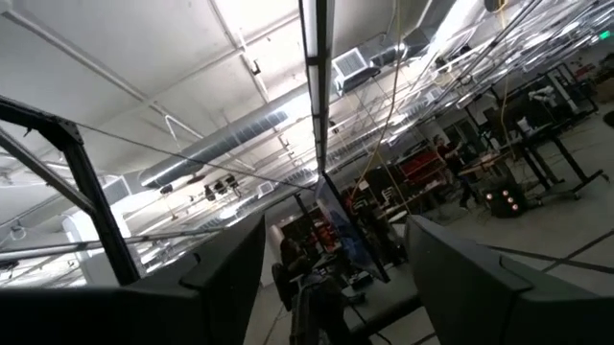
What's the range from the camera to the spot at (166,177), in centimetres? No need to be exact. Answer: 366
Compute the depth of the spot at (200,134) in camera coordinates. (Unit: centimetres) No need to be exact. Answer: 401
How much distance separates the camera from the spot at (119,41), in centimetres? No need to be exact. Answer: 227
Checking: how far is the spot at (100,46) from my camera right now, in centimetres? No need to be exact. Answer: 224
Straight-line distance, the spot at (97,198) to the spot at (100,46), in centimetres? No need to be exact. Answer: 208
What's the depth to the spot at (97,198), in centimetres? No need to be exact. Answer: 71
